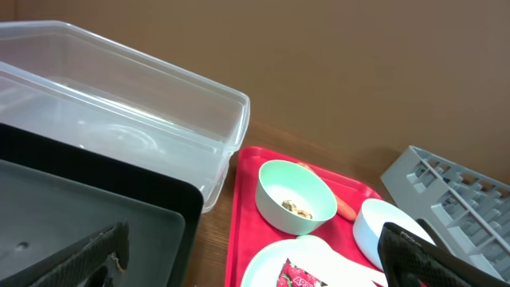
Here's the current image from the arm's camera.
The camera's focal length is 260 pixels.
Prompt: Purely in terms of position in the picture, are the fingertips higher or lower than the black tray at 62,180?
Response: Lower

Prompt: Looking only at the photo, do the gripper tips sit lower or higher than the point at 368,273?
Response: Higher

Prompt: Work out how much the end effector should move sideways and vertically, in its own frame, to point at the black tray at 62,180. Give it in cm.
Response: Left 21.2 centimeters / down 8.7 centimeters

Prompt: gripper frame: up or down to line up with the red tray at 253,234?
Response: Down

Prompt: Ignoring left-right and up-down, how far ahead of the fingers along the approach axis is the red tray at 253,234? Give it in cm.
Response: 17.0 centimeters

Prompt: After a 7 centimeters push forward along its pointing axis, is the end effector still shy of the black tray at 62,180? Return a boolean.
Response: True

